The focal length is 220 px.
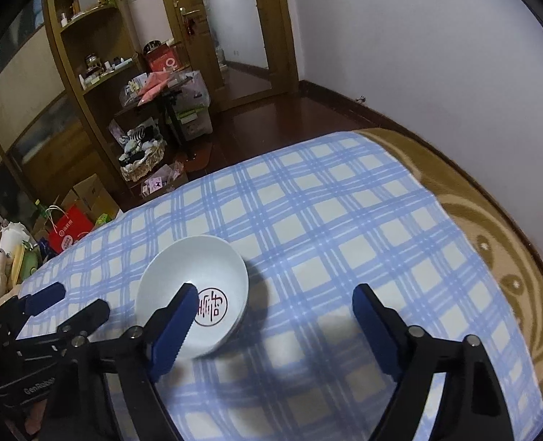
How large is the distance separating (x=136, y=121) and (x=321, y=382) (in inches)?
61.10

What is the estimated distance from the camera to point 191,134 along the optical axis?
1.342 meters

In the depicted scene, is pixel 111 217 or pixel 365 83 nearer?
pixel 111 217

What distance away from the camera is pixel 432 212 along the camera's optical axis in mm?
219

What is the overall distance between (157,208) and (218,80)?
1619 millimetres

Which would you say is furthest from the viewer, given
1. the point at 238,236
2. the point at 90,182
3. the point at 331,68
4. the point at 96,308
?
the point at 331,68

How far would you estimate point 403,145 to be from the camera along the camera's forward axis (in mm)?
340

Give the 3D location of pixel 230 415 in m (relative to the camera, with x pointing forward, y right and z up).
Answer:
(0.122, -0.033, -0.151)

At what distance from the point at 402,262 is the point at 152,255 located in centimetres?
29.3

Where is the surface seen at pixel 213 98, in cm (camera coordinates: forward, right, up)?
(156.4, -46.7, 98.6)

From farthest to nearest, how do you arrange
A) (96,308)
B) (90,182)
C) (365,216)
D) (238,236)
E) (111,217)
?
1. (111,217)
2. (90,182)
3. (238,236)
4. (365,216)
5. (96,308)

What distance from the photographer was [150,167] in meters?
1.036

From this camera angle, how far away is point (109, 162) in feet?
3.299

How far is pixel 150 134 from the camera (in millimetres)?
1092

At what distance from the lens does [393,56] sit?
0.790m

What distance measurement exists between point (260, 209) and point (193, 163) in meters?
1.044

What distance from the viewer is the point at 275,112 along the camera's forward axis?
154.0 centimetres

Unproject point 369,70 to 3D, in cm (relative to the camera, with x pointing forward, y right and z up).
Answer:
(101.2, 57.7, 89.9)

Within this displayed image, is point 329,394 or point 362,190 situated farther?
point 362,190

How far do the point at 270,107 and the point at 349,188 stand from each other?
1.606 m

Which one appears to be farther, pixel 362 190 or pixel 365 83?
pixel 365 83

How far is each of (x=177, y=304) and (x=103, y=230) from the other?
335 millimetres

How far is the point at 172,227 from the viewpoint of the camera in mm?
277
